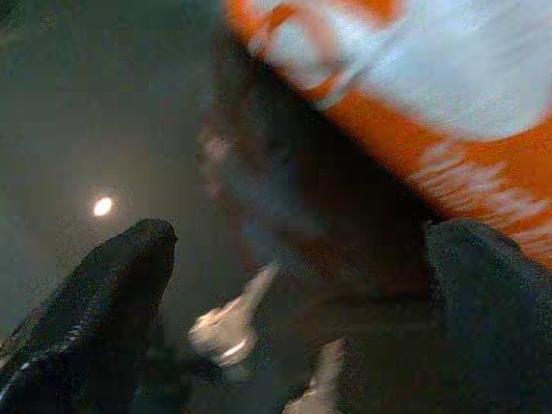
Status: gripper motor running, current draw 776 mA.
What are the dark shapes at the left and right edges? Gripper fingers
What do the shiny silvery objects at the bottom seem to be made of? Metal
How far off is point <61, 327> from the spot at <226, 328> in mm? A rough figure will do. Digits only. 141
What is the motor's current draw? The gripper motor is drawing 776 mA.
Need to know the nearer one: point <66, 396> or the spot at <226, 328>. point <66, 396>
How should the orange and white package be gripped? Gently, to avoid crushing it
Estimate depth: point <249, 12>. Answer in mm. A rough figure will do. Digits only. 191
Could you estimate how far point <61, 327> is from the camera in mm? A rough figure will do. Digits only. 60
